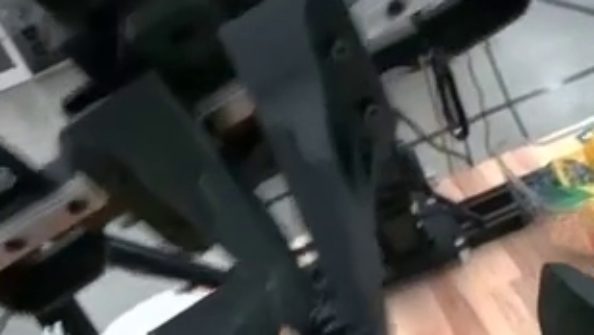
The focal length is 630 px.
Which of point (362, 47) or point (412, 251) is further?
point (412, 251)

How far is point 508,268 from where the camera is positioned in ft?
2.04

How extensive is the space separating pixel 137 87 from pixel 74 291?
0.08 meters

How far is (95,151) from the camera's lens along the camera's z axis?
0.15m

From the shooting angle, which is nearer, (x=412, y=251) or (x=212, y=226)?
(x=212, y=226)

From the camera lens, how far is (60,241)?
0.19 m

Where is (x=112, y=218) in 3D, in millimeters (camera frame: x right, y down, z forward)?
(-53, 15, 187)

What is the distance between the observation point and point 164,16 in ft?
0.52

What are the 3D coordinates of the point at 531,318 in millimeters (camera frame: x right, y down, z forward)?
(212, 136, 545)

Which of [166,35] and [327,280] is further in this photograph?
[166,35]

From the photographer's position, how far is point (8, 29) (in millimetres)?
4801

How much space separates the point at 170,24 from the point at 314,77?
0.139 feet

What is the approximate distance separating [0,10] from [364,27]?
17.048ft

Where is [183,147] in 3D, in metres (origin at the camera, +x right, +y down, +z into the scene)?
(-0.025, -0.004, 0.145)

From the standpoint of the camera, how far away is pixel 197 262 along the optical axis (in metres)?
0.67

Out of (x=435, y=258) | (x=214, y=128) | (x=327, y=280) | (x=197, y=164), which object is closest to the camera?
(x=327, y=280)

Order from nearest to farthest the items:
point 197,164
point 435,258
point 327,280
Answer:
point 327,280
point 197,164
point 435,258

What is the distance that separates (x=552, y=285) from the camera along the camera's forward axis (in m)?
0.10

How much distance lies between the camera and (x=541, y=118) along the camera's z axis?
9.584 feet

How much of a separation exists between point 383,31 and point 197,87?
0.05m

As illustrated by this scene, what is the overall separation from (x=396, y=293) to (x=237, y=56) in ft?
1.83

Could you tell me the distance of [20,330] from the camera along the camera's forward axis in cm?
318.5

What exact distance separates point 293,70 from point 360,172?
0.092 ft
